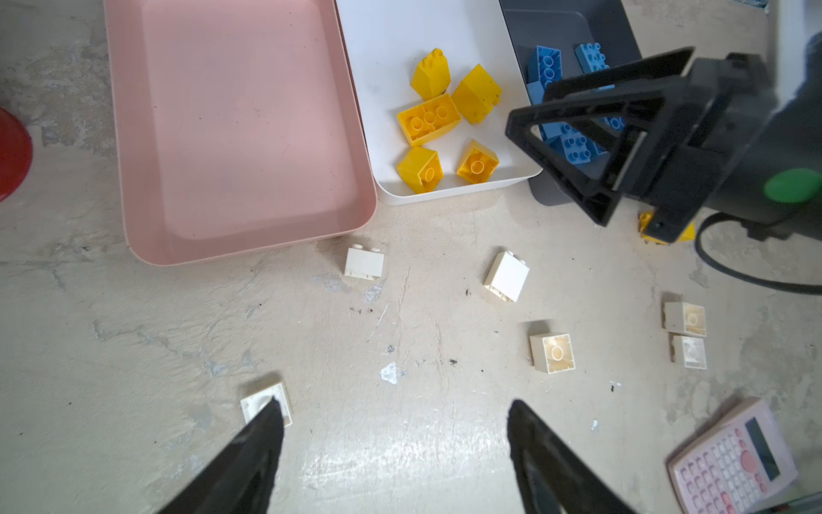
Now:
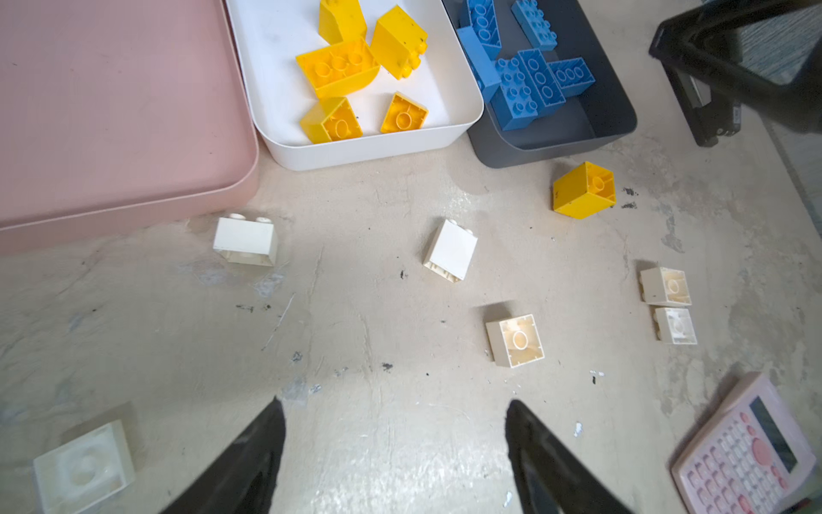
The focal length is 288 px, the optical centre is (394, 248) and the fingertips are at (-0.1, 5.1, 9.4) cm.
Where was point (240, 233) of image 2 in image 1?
[363, 260]
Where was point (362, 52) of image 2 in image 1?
[447, 106]
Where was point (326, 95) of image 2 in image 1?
[418, 144]
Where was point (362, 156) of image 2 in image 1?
[441, 195]
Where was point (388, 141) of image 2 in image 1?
[467, 190]
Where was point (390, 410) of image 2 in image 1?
[454, 394]
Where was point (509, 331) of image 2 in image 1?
[549, 345]
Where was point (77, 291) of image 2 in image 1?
[249, 291]
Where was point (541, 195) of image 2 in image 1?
[584, 230]
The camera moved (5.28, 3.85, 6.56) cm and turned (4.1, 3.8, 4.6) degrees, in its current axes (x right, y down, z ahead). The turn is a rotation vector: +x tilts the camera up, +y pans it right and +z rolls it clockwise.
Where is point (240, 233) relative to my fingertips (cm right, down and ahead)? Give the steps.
In image 1: (363, 260)
Lens distortion: small
With the camera's turn undone = (363, 260) rotated by (-4.1, -3.8, -4.6) degrees = (345, 284)
Parallax in x = 345 - 240 = 105 px
Pixels from centre = 345 - 394 = -49 px
Depth = (focal length * move right - pixels from centre * move ahead) / parallax = (288 * 5.28 - (-49) * 6.56) / 105 = (1520.64 - (-321.44)) / 105 = 1842.08 / 105 = 17.5 cm
Right of the camera = (x - centre x) * depth / focal length = (240 - 394) * 17.5 / 288 = -9.4 cm
Down from the camera = (y - centre y) * depth / focal length = (233 - 248) * 17.5 / 288 = -0.9 cm
Offset = (right, down, depth) - fingertips = (-9.4, -0.9, 17.5) - (-0.1, 5.1, 9.4) = (-9.3, -6.0, 8.1) cm
Is that point where the fingertips would close? no
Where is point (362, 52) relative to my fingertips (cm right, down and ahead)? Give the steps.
In image 1: (447, 106)
Lens distortion: small
With the camera's turn undone = (447, 106) rotated by (-4.1, -3.8, -4.6) degrees = (416, 129)
Parallax in y = 129 - 52 = 77 px
Pixels from centre = 129 - 248 = -119 px
Depth = (focal length * move down - pixels from centre * move ahead) / parallax = (288 * 3.85 - (-119) * 6.56) / 77 = (1108.8 - (-780.64)) / 77 = 1889.44 / 77 = 24.5 cm
Right of the camera ~ -2.7 cm
Down from the camera ~ -15.6 cm
Offset = (right, down, depth) - fingertips = (-2.7, -15.6, 24.5) - (-0.1, 5.1, 9.4) = (-2.6, -20.7, 15.1) cm
Is that point where the fingertips would close? no
